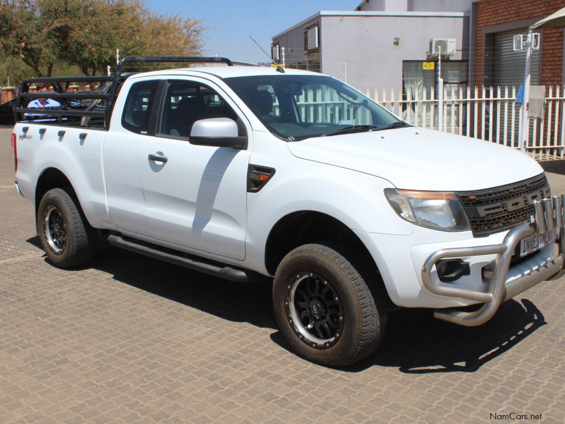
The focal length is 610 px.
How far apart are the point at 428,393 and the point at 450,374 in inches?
12.8

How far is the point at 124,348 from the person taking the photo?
4.45 m

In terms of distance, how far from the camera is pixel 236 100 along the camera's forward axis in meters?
4.63

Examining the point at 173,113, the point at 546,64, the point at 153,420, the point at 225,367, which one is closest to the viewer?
the point at 153,420

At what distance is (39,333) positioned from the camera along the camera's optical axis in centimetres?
474

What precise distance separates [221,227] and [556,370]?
8.19 ft

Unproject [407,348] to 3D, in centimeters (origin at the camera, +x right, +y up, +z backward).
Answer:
(89, -97, -438)

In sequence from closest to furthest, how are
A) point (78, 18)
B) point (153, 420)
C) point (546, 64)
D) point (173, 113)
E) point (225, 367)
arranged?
point (153, 420)
point (225, 367)
point (173, 113)
point (546, 64)
point (78, 18)

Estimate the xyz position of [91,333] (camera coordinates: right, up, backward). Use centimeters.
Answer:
(-147, -94, -472)

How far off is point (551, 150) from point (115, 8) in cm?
2387

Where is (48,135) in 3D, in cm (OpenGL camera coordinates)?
(-240, 78, -629)

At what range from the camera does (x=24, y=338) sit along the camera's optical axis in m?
4.66

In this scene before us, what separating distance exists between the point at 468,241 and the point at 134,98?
332cm

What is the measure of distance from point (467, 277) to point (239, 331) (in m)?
1.89

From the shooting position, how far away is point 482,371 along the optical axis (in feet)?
13.1

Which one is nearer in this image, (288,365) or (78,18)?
(288,365)

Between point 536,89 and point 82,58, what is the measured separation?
2320cm

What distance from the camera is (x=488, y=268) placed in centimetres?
368

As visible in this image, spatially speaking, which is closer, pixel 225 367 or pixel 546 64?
pixel 225 367

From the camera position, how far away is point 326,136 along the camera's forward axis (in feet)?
14.5

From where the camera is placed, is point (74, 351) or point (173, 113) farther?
point (173, 113)

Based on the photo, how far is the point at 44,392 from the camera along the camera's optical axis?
3.82 meters

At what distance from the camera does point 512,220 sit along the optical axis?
12.8 ft
